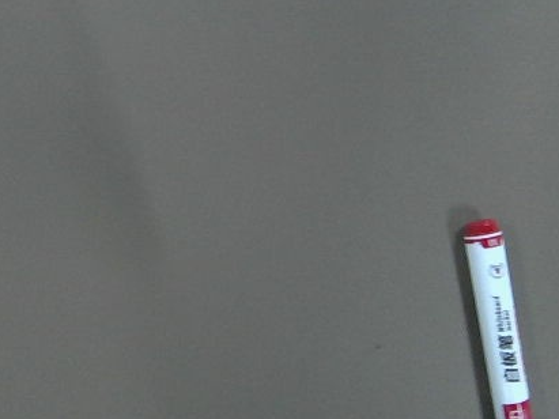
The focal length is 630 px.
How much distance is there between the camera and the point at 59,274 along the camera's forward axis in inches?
9.95

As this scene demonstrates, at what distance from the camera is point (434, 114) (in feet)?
0.932

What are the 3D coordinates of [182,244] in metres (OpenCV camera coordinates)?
(-0.042, 0.015, 0.271)

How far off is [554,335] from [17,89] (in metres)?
0.256

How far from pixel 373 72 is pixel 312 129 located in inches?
1.47

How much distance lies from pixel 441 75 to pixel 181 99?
11.6 centimetres

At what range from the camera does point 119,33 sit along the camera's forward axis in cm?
25.5

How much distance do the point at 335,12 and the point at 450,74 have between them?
58 mm

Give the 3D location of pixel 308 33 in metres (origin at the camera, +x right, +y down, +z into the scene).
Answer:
(0.012, -0.077, 0.276)

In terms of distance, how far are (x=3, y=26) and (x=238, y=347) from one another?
6.49 inches

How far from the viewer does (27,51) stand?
250 mm

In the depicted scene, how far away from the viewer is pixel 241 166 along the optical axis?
0.274 metres

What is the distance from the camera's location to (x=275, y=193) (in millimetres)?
276

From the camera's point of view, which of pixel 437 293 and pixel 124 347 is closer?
pixel 124 347

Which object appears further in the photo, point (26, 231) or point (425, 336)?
point (425, 336)

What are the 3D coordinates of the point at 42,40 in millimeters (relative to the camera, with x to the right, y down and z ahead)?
(-95, -68, 250)

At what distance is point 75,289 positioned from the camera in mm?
253

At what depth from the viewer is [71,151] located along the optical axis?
252mm

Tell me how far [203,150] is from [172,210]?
0.095 feet

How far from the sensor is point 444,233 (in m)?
0.285

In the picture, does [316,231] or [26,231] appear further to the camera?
[316,231]
